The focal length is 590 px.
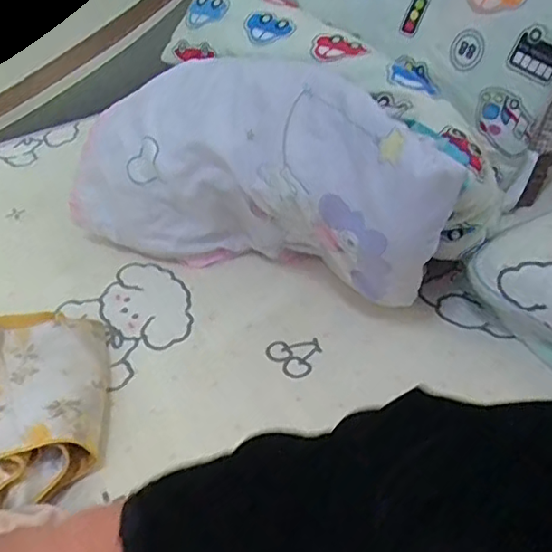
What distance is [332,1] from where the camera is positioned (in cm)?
79.5

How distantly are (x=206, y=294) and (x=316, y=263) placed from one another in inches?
5.88

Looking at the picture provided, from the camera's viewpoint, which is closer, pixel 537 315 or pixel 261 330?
pixel 537 315

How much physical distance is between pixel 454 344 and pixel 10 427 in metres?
0.481

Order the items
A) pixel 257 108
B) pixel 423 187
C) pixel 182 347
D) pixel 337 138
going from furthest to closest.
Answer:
pixel 182 347 > pixel 257 108 > pixel 337 138 > pixel 423 187

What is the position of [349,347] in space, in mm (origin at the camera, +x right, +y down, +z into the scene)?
(86, 83, 683)

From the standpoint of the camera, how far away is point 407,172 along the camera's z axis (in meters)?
0.521

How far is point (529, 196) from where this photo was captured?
2.781ft

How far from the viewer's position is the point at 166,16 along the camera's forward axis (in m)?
1.139

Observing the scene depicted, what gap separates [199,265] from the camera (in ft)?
2.645

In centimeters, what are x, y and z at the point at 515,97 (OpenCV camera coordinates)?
(28.9, -21.6, 70.8)

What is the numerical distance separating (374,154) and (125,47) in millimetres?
821

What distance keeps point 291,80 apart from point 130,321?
1.146 feet

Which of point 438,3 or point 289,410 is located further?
point 438,3

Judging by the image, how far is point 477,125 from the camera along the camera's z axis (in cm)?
74.2

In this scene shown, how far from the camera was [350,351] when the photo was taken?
2.226 ft

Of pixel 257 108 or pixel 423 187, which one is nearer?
pixel 423 187

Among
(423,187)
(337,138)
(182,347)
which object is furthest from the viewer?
(182,347)

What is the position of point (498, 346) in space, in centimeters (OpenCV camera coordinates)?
(25.7, 8.1, 67.9)

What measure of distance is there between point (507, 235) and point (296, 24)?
1.196 ft

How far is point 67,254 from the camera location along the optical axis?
0.842 metres

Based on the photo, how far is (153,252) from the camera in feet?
2.617

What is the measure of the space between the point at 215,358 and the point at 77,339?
158 mm
